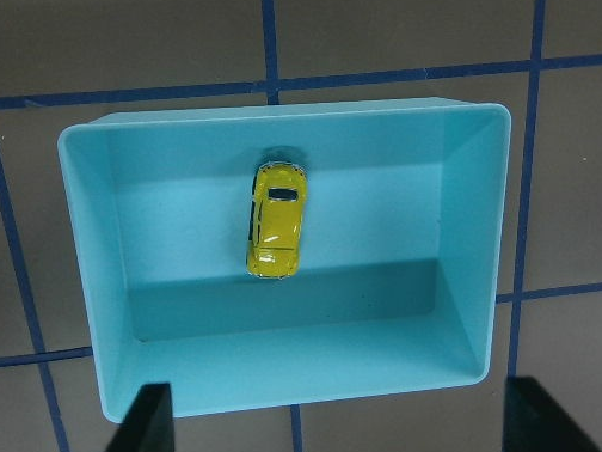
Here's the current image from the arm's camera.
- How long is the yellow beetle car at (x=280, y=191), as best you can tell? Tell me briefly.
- It measures roughly 10.8 cm.
